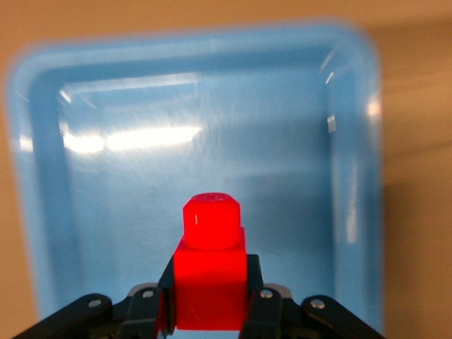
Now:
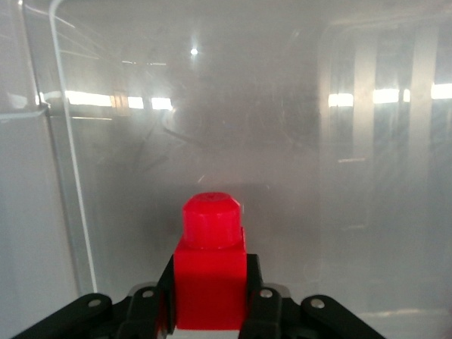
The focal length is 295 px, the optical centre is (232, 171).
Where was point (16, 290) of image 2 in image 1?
[423, 274]
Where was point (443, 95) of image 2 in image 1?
out of view
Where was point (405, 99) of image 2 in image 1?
out of view
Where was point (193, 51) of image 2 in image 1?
out of view
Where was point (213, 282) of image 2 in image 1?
moved
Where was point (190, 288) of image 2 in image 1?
moved
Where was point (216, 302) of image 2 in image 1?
moved
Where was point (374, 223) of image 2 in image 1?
out of view
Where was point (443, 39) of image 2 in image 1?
out of view
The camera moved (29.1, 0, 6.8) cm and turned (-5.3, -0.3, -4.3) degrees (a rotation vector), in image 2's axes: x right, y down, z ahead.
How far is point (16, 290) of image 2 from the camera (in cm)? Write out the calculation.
Same point in image 1: (423, 274)
Lens distortion: small
With the camera's turn undone = (423, 274) rotated by (5.3, 0.3, 4.3) degrees = (412, 258)
Parallax in x = 412 - 16 = 396 px
Pixels from centre = 412 - 232 = 180 px
Depth = (focal length × move right - pixels from centre × move ahead) / parallax = (295 × 29.1 - 180 × 6.8) / 396 = (8584.5 - 1224) / 396 = 7360.5 / 396 = 18.6 cm
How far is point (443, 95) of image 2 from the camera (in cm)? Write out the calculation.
Same point in image 1: out of view, so can't triangulate
Depth by eye ≈ 14.9 cm
